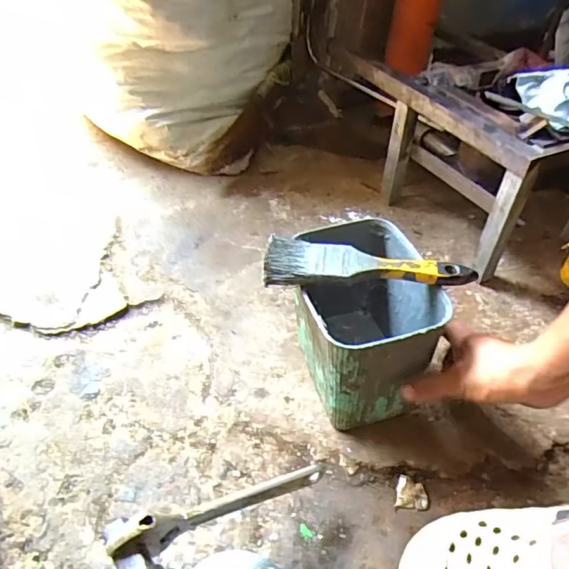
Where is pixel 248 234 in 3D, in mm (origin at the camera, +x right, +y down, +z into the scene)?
(-57, -81, 788)

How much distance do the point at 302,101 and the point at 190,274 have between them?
471 mm

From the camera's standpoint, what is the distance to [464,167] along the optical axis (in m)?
0.74

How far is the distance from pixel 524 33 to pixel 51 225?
56.44 inches

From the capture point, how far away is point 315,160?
974 mm

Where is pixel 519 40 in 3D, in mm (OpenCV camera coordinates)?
(712, -737, 1491)

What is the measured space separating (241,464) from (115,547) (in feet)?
0.63

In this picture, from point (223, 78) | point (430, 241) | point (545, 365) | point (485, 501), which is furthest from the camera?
point (223, 78)

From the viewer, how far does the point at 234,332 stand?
637 mm

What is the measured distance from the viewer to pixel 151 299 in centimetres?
69.9

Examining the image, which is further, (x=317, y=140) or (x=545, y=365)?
(x=317, y=140)

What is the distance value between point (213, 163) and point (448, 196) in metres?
0.41

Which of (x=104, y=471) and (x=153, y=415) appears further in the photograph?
(x=153, y=415)

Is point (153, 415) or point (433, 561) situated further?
point (153, 415)

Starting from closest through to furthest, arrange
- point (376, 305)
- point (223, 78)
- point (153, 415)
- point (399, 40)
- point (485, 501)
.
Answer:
point (485, 501) < point (153, 415) < point (376, 305) < point (223, 78) < point (399, 40)

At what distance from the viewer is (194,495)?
492 millimetres

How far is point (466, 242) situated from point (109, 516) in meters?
0.61

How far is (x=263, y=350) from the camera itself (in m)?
0.61

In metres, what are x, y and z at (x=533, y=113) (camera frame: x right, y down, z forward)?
(0.300, -0.205, 0.593)

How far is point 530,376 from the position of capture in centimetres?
39.6

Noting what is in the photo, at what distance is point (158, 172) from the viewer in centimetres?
94.6

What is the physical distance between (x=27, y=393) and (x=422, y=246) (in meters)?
0.58

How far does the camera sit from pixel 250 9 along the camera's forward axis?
32.16 inches
